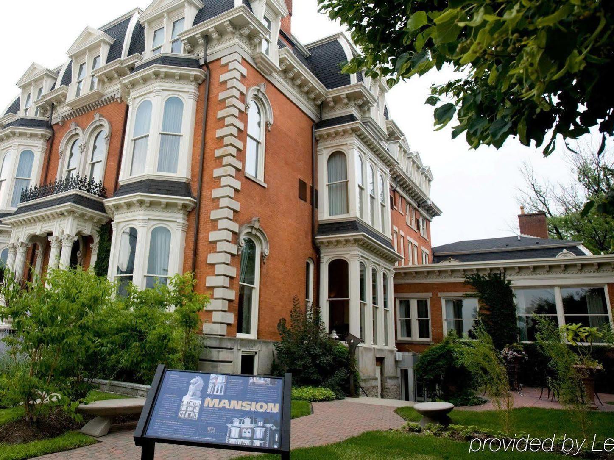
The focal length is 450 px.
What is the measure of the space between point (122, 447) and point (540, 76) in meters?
6.97

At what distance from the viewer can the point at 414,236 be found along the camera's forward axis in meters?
35.8

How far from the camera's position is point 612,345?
59.1 feet

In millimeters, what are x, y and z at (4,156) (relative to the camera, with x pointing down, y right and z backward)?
(-3515, -14563, -20695)

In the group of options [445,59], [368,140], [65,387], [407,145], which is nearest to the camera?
[445,59]

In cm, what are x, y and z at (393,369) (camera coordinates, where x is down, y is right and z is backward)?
(618, 378, -2031)

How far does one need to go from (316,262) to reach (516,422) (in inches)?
393

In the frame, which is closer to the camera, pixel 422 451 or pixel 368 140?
pixel 422 451

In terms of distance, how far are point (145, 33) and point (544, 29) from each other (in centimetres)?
1812

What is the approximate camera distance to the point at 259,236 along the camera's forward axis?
1536cm

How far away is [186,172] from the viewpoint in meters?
15.0

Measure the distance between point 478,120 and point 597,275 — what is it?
2089cm

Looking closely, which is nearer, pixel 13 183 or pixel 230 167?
pixel 230 167

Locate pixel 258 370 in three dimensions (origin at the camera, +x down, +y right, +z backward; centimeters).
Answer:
(435, -153, -1394)

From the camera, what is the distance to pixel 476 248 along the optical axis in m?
33.5

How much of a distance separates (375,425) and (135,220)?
9.51 metres

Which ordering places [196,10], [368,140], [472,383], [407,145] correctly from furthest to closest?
[407,145], [368,140], [196,10], [472,383]

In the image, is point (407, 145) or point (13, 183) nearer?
point (13, 183)

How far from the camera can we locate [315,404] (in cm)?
1211

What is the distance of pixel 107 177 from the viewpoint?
57.5 feet

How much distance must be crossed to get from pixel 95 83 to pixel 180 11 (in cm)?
562

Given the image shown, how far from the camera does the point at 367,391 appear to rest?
16.7 m

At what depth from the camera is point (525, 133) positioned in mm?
3856
